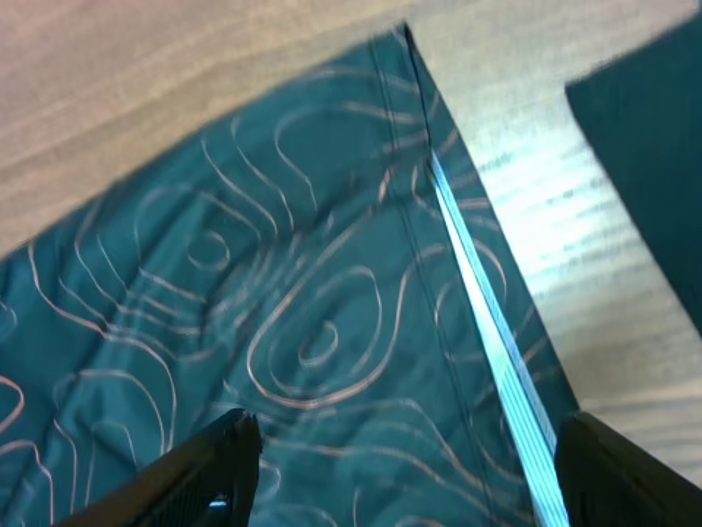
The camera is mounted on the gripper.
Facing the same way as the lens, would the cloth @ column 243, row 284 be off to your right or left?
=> left
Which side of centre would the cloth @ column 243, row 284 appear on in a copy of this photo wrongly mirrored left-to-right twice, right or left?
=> left
